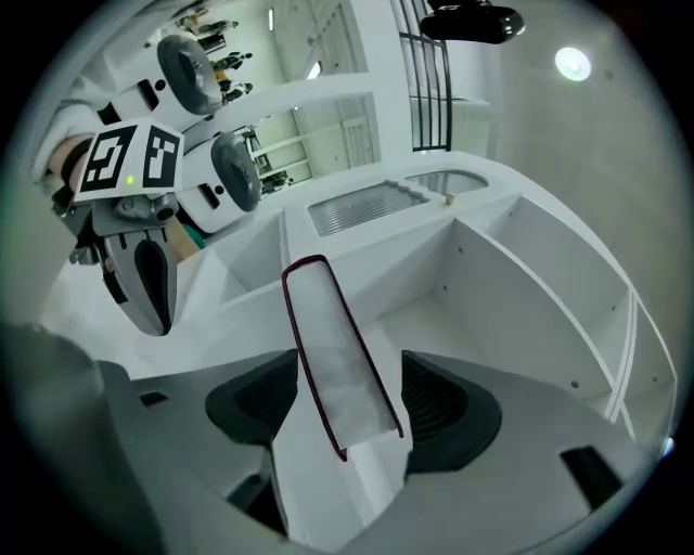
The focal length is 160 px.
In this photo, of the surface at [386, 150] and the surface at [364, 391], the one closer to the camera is the surface at [364, 391].
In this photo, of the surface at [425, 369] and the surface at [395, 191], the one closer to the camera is the surface at [425, 369].
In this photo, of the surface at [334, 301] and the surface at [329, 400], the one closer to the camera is the surface at [329, 400].
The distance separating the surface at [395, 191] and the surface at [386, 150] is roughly 172.1 cm.
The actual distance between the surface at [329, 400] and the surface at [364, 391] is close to 2.6 cm.
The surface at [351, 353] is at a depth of 11.3 cm.
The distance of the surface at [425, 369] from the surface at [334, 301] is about 8.6 cm.
